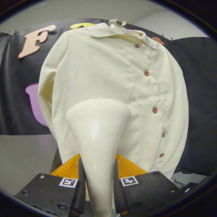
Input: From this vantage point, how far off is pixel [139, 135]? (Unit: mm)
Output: 204 mm.
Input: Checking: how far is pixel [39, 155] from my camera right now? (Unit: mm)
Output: 154 mm.
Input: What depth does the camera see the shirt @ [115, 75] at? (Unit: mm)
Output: 192 mm.
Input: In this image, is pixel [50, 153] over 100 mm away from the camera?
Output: Yes.
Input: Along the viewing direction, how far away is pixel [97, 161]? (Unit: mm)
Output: 98 mm.
